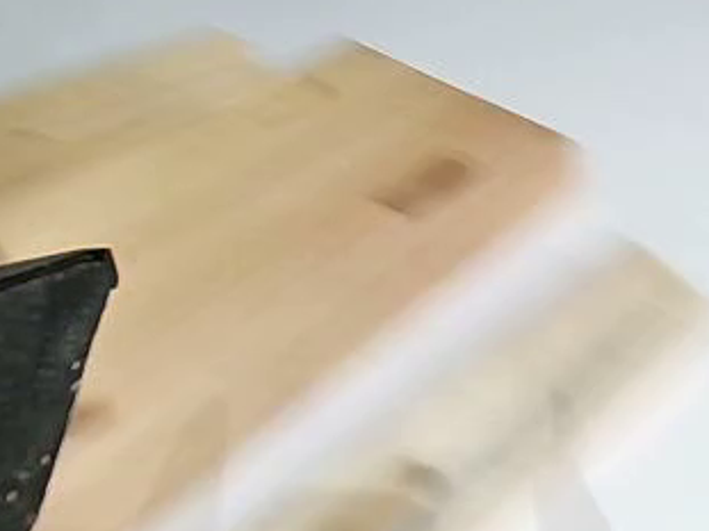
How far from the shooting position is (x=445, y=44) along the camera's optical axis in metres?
0.33

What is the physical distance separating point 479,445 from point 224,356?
0.07 m

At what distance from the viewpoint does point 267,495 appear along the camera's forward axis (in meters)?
0.18

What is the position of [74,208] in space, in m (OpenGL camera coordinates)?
(-0.095, 0.020, -0.252)

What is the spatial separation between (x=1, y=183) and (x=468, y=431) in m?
0.21

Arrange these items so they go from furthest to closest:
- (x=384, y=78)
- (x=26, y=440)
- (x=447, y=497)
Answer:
(x=384, y=78), (x=447, y=497), (x=26, y=440)

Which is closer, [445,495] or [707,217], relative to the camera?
[445,495]

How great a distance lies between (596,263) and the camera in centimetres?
19.4

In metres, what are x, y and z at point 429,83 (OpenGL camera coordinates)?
(0.030, 0.073, -0.271)

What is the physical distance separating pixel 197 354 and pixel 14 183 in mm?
128

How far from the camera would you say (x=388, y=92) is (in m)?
0.27

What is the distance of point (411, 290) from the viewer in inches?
7.76

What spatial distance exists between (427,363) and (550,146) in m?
0.09

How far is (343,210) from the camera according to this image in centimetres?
22.5

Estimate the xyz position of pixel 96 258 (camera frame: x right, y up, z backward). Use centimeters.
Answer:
(-3.5, 0.1, -10.1)

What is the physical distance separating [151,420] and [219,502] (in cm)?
2.7

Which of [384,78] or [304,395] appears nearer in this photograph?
[304,395]

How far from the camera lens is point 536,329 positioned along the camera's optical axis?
183 mm

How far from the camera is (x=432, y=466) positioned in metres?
0.16

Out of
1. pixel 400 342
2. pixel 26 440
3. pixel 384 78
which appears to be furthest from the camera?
pixel 384 78

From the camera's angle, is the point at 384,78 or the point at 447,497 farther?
the point at 384,78

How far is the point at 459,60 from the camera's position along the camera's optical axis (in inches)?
12.64

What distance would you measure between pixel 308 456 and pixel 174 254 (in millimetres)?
79
